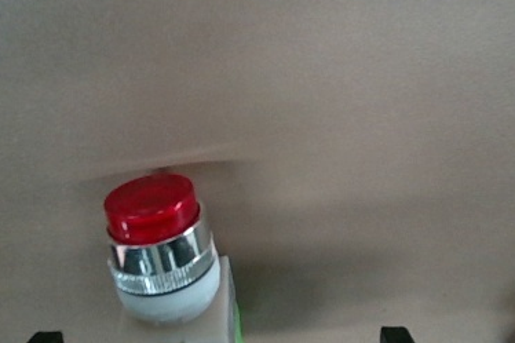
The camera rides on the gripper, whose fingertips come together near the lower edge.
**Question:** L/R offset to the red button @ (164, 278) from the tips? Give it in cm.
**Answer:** 1.3 cm left.

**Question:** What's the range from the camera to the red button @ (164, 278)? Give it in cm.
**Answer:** 13.1 cm.

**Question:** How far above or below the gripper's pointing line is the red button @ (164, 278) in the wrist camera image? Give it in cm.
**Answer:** 3.1 cm up.

